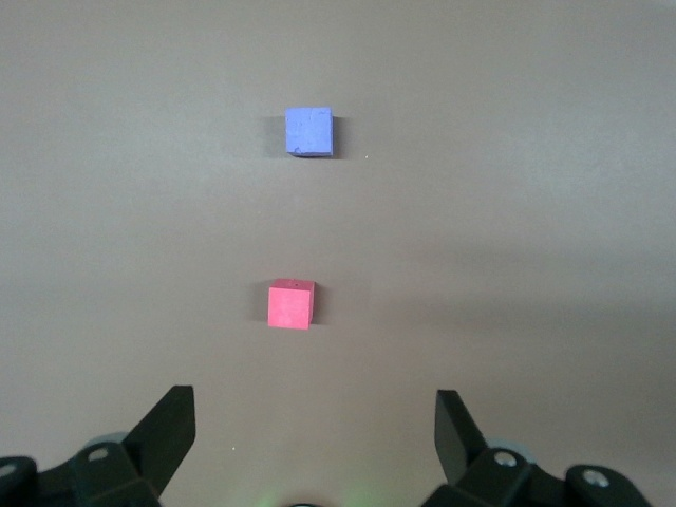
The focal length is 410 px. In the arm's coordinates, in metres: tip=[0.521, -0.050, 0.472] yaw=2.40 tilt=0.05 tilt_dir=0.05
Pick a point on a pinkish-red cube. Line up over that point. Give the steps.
Pinkish-red cube: at (289, 296)
Going straight down, the gripper lands at: (344, 261)
Offset right in the image: about -0.078 m
Offset up in the image: about -0.042 m
Image right, in the arm's axes = (cos(yaw), sin(yaw)) = (cos(2.40), sin(2.40)) = (-0.737, 0.675)
Image up, in the arm's axes = (-sin(yaw), cos(yaw)) = (-0.675, -0.737)
Move = offset right * image right + offset up * image up = -0.078 * (-0.737, 0.675) + (-0.042) * (-0.675, -0.737) = (0.086, -0.022) m
Goal = tip + move = (0.521, -0.050) + (0.086, -0.022) = (0.607, -0.072) m
Distance to move = sqrt(0.086^2 + (-0.022)^2) = 0.089 m
Lined up before the move (within 0.02 m)? 0.089 >= 0.02, so no
